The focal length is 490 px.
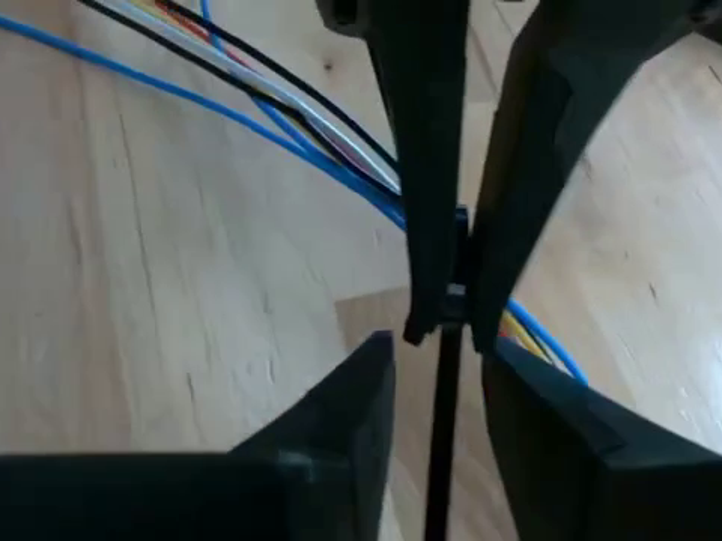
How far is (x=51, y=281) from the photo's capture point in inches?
5.30

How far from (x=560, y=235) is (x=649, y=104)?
0.297ft

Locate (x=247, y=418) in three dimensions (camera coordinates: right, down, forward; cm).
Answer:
(-2.9, 3.9, 13.0)

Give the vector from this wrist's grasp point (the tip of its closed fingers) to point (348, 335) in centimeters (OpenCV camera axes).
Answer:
(-2.2, 0.0, 3.5)

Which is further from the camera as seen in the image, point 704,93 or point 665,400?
point 704,93

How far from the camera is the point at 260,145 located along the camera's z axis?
0.162 m

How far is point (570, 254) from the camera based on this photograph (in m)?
0.169

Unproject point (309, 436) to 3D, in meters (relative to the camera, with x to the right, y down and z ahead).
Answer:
(-0.006, 0.021, 0.062)

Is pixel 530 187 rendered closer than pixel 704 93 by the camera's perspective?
Yes

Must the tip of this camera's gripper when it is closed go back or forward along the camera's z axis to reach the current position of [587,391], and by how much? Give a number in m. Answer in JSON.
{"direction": "back", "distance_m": 0.035}

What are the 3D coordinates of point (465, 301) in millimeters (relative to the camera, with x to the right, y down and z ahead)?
(21, 6, 95)

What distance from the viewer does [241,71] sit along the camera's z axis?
172 millimetres

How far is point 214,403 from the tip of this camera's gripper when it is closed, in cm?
6.3

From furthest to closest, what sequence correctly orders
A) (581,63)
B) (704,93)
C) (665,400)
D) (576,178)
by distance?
(704,93) > (576,178) > (665,400) > (581,63)

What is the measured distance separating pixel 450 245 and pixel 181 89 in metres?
0.120

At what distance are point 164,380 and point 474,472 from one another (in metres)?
0.087

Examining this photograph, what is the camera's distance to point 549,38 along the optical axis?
0.073 metres

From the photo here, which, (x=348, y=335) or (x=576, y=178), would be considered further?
(x=576, y=178)

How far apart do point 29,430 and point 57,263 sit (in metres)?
0.043

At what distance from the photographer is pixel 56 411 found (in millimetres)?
123

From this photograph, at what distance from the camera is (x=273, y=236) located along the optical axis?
151 mm

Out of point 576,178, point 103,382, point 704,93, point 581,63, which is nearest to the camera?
point 581,63

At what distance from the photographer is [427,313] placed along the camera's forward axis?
3.65 inches

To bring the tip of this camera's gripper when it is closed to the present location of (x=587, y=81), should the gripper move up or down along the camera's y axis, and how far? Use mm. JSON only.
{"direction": "up", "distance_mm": 49}

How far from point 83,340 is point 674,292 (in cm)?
19.0

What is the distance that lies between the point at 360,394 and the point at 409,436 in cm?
6.8

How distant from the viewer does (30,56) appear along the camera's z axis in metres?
0.159
